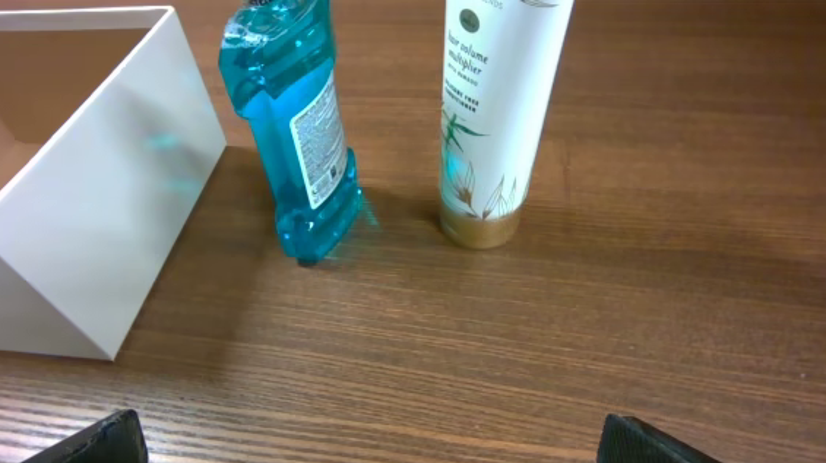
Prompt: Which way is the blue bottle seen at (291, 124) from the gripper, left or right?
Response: Left

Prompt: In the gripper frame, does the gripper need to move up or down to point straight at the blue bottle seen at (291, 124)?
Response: Up

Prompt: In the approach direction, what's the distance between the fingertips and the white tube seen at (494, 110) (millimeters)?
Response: ~146 millimeters

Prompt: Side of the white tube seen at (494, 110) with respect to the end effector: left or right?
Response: Right

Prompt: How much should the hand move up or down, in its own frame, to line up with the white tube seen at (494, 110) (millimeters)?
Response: Up 45 millimeters

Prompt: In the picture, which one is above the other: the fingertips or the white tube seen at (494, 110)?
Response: The white tube seen at (494, 110)

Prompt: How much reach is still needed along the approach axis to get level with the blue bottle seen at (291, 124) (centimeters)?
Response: ~14.7 centimeters

